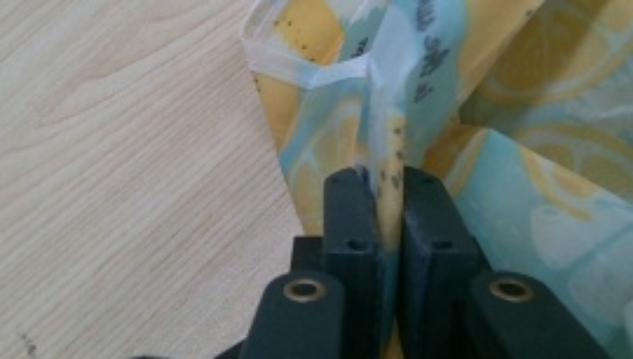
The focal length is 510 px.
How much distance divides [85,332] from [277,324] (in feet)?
0.323

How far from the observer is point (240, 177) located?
14.6 centimetres

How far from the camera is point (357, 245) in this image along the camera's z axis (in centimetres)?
8.0

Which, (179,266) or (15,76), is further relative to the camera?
(15,76)

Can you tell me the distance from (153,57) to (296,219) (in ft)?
0.266

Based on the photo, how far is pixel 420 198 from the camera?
3.56 inches

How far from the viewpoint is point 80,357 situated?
0.451 ft

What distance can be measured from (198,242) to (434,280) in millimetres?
83

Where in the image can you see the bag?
(390,139)

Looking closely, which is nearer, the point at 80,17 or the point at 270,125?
the point at 270,125

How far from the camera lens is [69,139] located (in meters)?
0.167

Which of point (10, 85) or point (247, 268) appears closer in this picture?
point (247, 268)

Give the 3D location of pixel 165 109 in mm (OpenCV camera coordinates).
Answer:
(-48, -22, 162)

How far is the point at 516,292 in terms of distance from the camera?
0.072 m

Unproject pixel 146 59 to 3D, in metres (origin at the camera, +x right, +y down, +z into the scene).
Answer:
(-0.057, -0.040, 0.172)

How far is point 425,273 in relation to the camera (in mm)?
76

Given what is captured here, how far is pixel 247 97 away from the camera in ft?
0.512

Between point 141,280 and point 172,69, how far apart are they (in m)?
0.069
